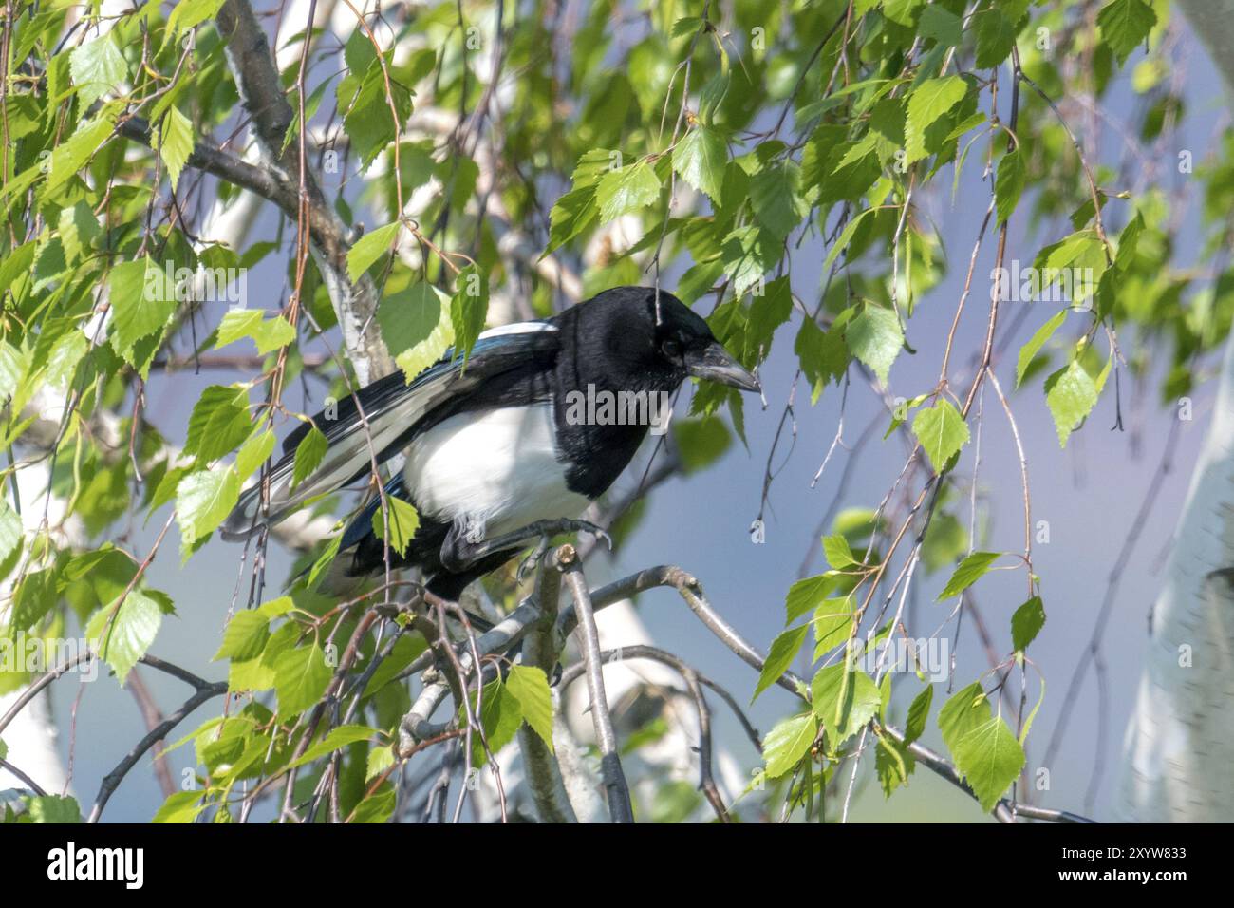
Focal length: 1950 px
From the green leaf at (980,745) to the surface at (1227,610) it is 5 in.
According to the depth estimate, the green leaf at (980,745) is 31 in from the camera.
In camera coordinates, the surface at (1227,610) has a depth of 33 in.
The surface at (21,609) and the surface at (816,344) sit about 15 in from each other.
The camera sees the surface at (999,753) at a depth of 31 in.
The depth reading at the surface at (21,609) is 36 in.
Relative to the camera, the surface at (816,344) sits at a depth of 36 in.
